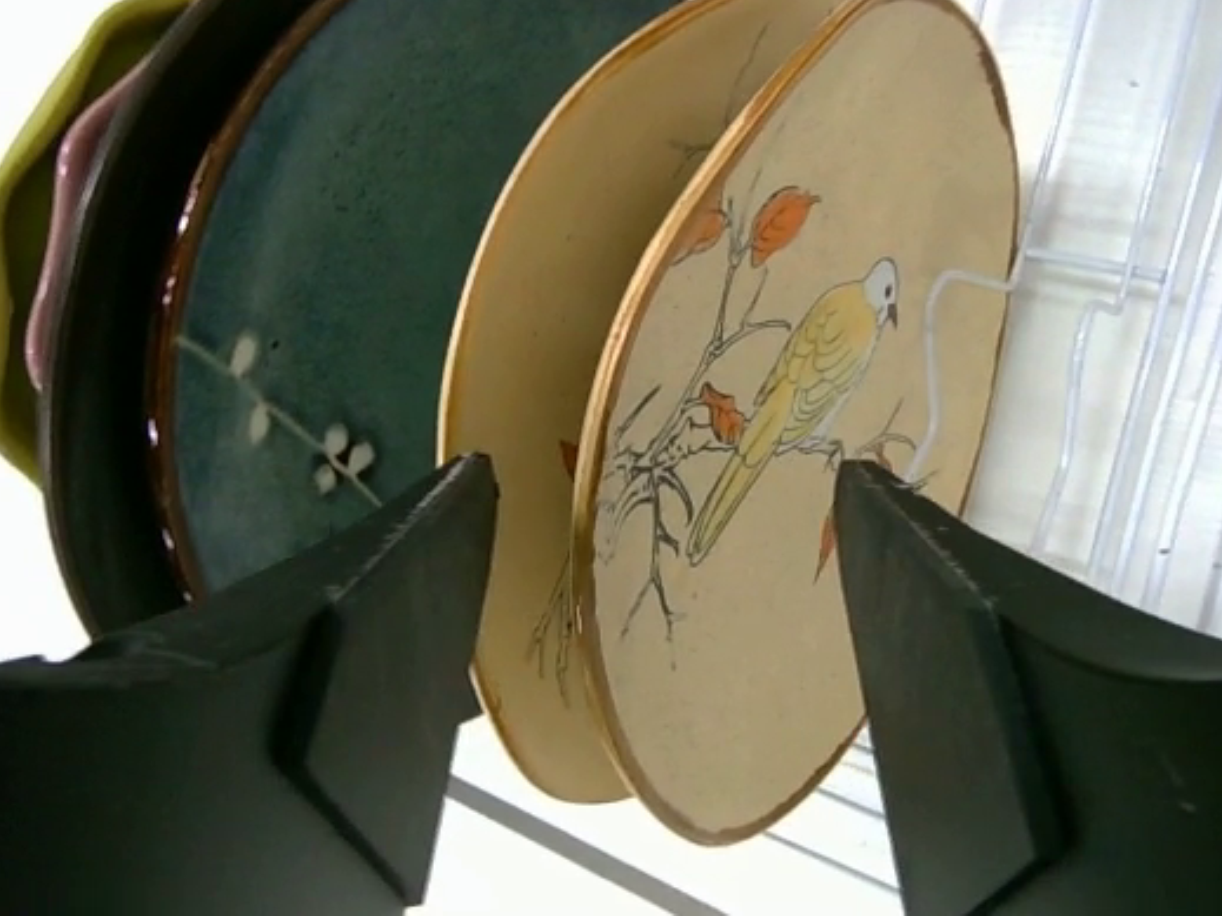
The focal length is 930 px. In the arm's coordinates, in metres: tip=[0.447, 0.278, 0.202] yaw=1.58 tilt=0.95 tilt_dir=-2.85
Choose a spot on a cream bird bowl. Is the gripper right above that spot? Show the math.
Cream bird bowl: at (808, 422)
Going straight down, the gripper lands at: (725, 460)
Gap right in the image ≈ 0.009 m
Gap up in the image ≈ 0.006 m
Image right, in the arm's axes = (cos(yaw), sin(yaw)) = (cos(1.58), sin(1.58)) = (-0.009, 1.000)
Image up, in the arm's axes = (-sin(yaw), cos(yaw)) = (-1.000, -0.009)
Move = gap right × image right + gap up × image up = 0.009 × (-0.009, 1.000) + 0.006 × (-1.000, -0.009) = (-0.006, 0.009) m
Goal = tip + move = (0.447, 0.278) + (-0.006, 0.009) = (0.441, 0.287) m
Length of the move = √((-0.006)² + 0.009²) = 0.011 m
Lined up (within 0.02 m)? 0.011 < 0.02, so yes
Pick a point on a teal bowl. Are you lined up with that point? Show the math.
Teal bowl: at (366, 255)
Going straight down, the gripper lands at: (725, 460)
Gap right in the image ≈ -0.075 m
Gap up in the image ≈ 0.042 m
Image right, in the arm's axes = (cos(yaw), sin(yaw)) = (cos(1.58), sin(1.58)) = (-0.009, 1.000)
Image up, in the arm's axes = (-sin(yaw), cos(yaw)) = (-1.000, -0.009)
Move = gap right × image right + gap up × image up = -0.075 × (-0.009, 1.000) + 0.042 × (-1.000, -0.009) = (-0.041, -0.075) m
Goal = tip + move = (0.447, 0.278) + (-0.041, -0.075) = (0.406, 0.203) m
Length of the move = √((-0.041)² + (-0.075)²) = 0.085 m
Lined up (within 0.02 m)? 0.085 ≥ 0.02, so no
